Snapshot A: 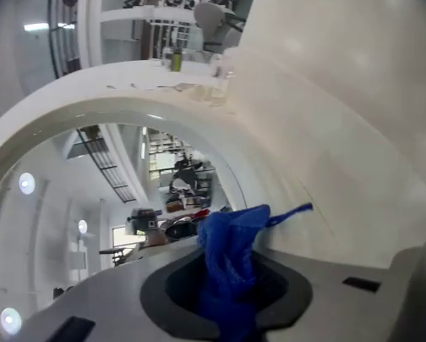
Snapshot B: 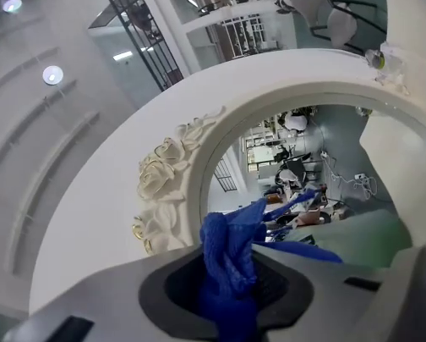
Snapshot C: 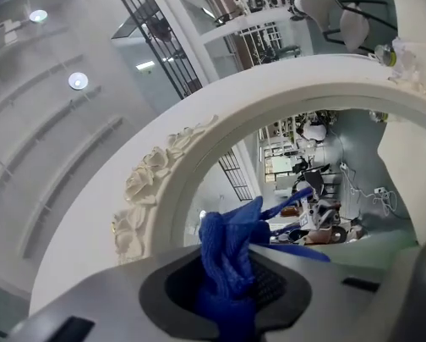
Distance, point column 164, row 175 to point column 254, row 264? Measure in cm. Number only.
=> 15
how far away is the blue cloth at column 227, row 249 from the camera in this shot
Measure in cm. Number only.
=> 8
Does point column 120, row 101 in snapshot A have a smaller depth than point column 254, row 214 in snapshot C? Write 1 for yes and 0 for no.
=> 0
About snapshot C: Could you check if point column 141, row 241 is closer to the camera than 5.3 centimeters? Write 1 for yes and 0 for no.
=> 0
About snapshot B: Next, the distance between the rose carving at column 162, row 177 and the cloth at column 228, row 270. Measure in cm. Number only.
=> 12
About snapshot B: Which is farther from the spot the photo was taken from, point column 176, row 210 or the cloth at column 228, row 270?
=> point column 176, row 210
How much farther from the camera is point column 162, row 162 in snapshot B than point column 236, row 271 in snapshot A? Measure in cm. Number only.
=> 9
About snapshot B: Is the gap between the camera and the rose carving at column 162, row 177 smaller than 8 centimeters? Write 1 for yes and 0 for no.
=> 0
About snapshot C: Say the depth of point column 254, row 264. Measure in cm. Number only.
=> 7
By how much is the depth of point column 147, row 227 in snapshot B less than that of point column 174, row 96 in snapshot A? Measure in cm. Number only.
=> 14
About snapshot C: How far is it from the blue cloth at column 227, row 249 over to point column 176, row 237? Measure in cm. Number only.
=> 8
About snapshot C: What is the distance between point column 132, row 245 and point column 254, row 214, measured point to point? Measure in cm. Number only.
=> 12
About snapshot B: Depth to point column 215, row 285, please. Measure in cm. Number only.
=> 7
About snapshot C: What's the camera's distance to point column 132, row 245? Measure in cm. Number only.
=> 10
